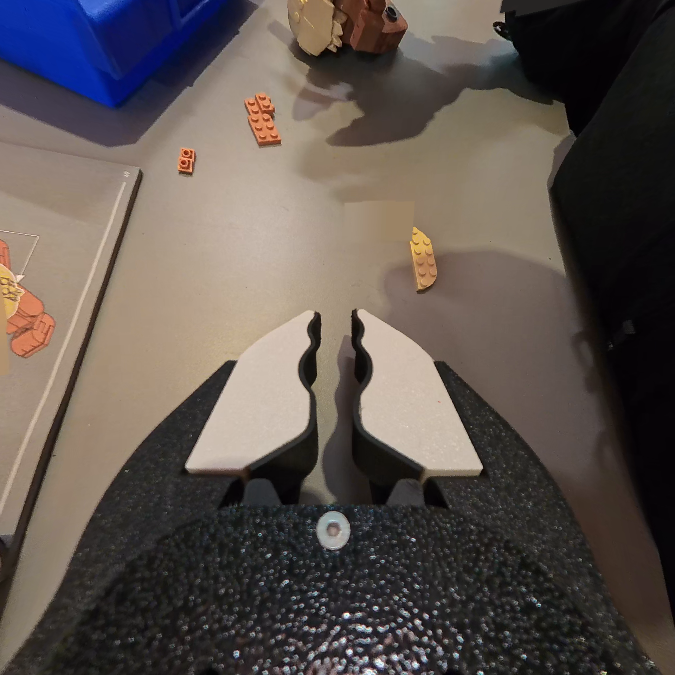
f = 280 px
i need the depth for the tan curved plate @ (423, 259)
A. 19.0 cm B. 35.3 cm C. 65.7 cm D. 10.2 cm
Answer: A
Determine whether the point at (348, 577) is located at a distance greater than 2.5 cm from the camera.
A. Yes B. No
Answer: A
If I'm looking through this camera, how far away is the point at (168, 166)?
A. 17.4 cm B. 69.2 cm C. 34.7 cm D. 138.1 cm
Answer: A
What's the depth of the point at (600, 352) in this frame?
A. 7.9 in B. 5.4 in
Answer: A
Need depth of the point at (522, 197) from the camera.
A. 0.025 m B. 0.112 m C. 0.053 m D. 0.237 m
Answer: D
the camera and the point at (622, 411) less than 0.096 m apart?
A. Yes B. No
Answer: B
